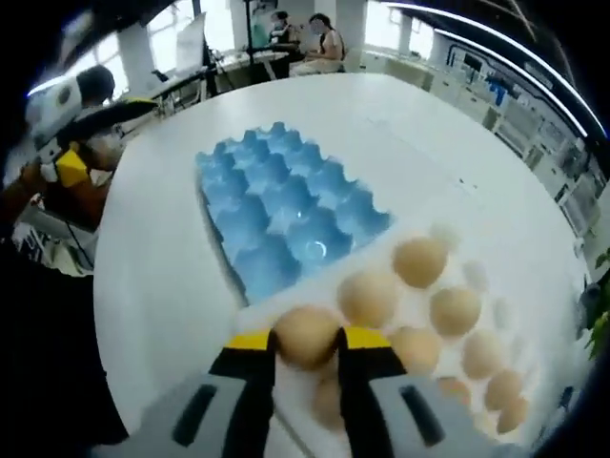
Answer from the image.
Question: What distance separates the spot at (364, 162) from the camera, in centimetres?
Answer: 26.7

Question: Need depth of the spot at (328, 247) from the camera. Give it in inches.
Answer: 6.6

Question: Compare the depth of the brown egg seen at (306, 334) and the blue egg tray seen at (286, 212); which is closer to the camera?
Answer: brown egg

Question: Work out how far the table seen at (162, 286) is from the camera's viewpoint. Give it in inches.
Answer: 6.6

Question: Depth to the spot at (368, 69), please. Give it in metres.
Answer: 2.151

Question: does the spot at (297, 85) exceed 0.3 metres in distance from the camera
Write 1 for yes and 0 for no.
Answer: 1

